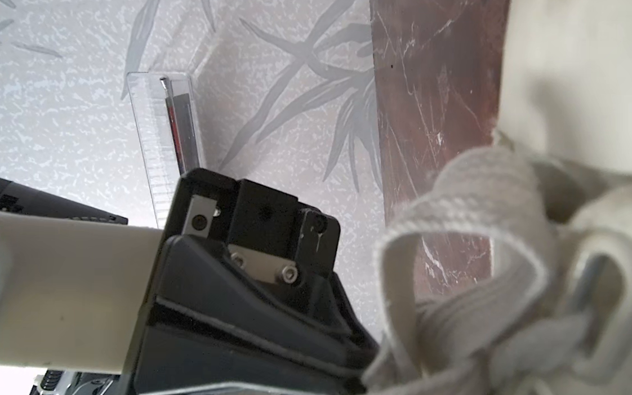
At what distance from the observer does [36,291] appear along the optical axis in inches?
5.04

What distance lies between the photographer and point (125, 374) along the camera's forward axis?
14.2cm

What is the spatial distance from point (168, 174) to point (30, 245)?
542mm

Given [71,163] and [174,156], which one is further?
[71,163]

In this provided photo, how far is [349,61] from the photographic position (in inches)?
27.54

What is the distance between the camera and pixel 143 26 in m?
0.700

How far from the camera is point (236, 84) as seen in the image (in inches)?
28.38

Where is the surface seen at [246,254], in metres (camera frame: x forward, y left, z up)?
(0.148, 0.025, -0.020)

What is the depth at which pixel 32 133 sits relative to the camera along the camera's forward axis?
2.478ft

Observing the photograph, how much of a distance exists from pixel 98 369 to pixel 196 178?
71 mm

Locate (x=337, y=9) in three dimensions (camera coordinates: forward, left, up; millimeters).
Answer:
(677, -42, 311)

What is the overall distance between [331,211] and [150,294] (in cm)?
64.7

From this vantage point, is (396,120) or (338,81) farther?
(338,81)

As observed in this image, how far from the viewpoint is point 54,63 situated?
2.367 ft

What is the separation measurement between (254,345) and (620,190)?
0.088m

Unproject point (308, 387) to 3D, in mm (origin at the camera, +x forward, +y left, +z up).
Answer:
(89, 1, -41)

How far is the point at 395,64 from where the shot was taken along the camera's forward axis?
44.7 centimetres

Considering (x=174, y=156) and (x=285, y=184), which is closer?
(x=174, y=156)

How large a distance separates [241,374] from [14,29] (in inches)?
32.44

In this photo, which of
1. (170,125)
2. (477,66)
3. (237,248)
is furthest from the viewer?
(170,125)

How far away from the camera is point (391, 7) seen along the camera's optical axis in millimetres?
432

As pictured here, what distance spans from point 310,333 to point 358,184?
67.7 cm

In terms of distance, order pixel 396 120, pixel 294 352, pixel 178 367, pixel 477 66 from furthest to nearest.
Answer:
pixel 396 120 > pixel 477 66 > pixel 178 367 > pixel 294 352
